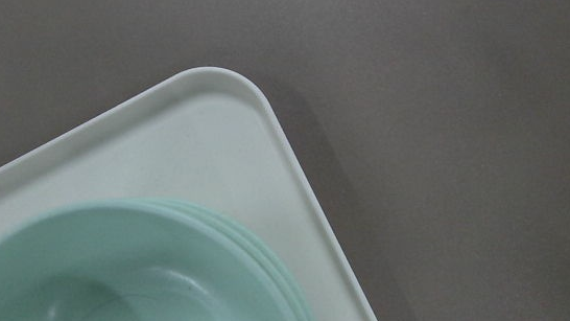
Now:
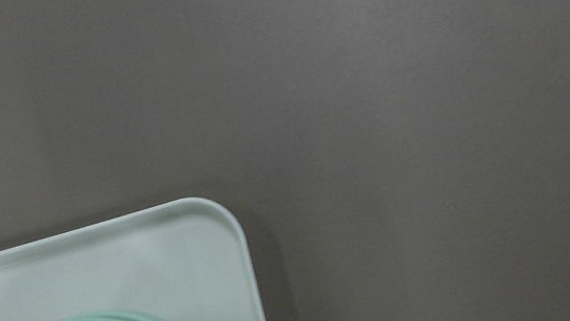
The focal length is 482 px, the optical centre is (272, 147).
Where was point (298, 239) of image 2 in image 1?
[331, 97]
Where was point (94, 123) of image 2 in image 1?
[54, 15]
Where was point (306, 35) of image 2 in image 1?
out of view
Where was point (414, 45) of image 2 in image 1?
out of view
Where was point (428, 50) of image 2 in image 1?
out of view
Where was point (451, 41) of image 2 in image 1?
out of view
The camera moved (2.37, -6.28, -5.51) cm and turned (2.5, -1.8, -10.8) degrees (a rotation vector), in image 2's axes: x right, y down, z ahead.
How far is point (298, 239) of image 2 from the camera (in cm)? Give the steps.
Same point in image 1: (331, 97)
Lens distortion: small
Without the rotation = (331, 97) rotated by (-2.5, 1.8, 10.8) degrees = (353, 131)
Shift in y = 131 - 239 = -108 px
Pixels from centre = 131 - 147 = -16 px
Depth = (focal length × move down - pixels from centre × move ahead) / shift = (482 × (-6.28) - (-16) × (-5.51)) / (-108) = (-3026.96 - 88.16) / (-108) = -3115.12 / (-108) = 28.8 cm
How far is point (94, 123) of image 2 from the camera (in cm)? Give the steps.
Same point in image 1: (54, 15)
Lens distortion: small
Without the rotation = (54, 15) rotated by (-2.5, 1.8, 10.8) degrees = (100, 3)
Shift in y = 3 - 123 = -120 px
Pixels from centre = 3 - 147 = -144 px
Depth = (focal length × move down - pixels from centre × move ahead) / shift = (482 × (-6.28) - (-144) × (-5.51)) / (-120) = (-3026.96 - 793.44) / (-120) = -3820.4 / (-120) = 31.8 cm
